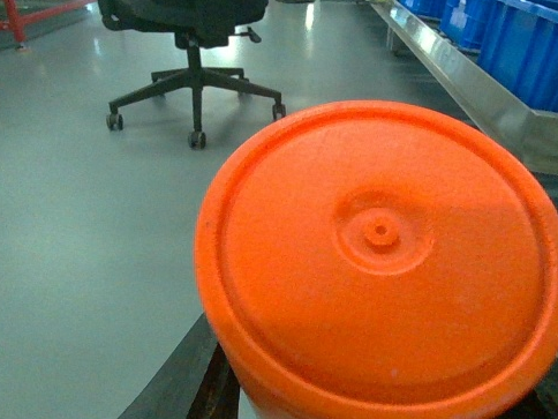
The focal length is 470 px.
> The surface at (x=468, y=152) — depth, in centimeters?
about 6.4 centimeters
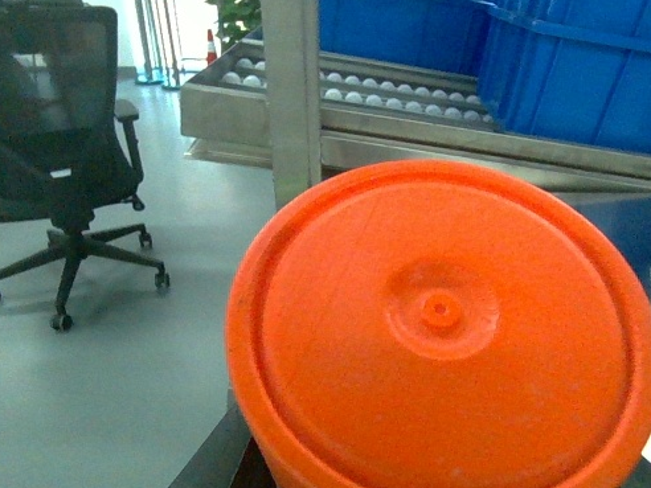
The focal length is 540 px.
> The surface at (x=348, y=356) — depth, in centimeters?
about 6.1 centimeters
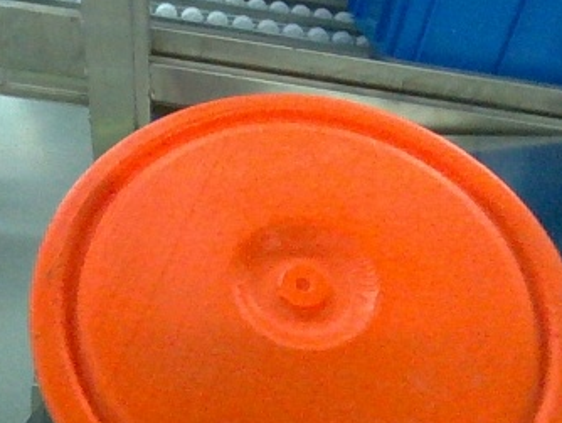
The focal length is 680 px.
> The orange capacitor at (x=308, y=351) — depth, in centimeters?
about 6.2 centimeters
